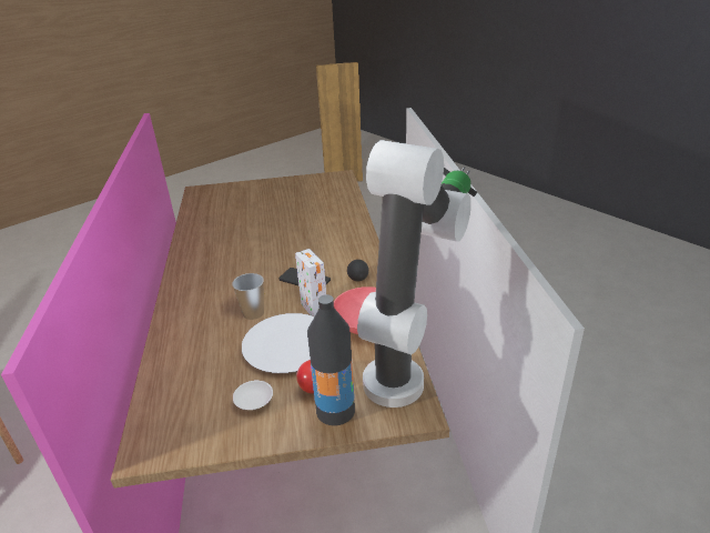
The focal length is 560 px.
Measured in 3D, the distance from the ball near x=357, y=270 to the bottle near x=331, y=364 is 56 cm.
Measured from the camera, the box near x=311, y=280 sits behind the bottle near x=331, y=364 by 34 cm.
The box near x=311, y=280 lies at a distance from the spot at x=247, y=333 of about 22 cm.
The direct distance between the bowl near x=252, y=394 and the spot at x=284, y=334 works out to 22 cm.
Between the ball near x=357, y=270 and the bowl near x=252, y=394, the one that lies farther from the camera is the ball.
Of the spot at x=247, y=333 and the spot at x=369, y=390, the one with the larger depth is the spot at x=247, y=333.
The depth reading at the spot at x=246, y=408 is 129 cm.
